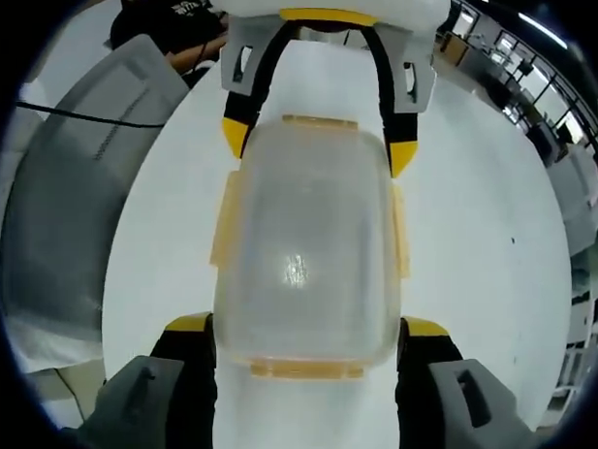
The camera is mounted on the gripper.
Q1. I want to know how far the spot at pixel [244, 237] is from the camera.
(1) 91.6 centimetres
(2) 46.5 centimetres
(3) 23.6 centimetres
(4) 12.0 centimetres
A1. 4

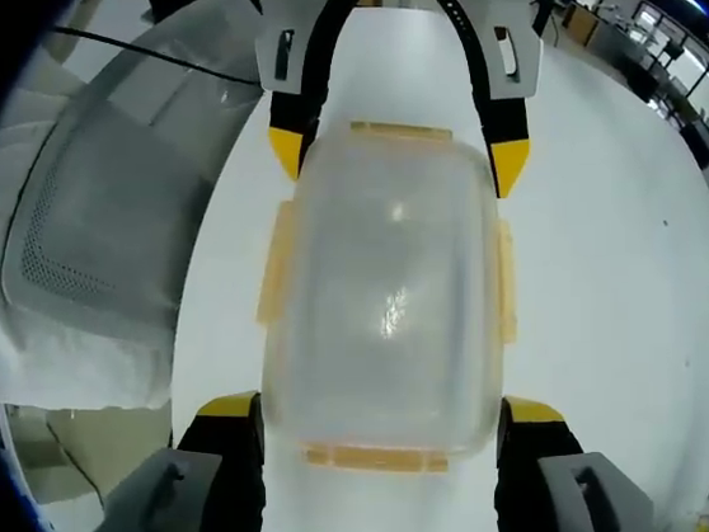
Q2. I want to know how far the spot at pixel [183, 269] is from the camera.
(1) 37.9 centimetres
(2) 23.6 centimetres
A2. 2

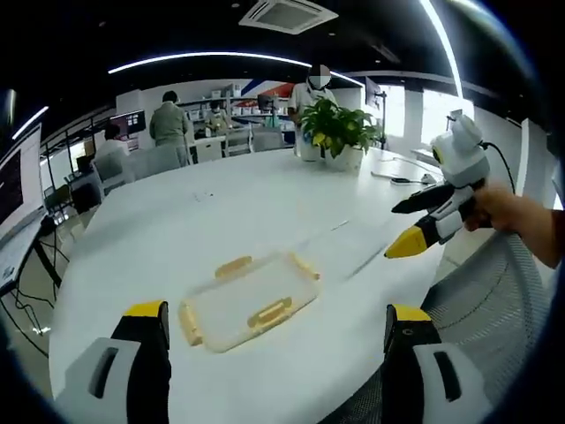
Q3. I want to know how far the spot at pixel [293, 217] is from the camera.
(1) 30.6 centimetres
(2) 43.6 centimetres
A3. 2

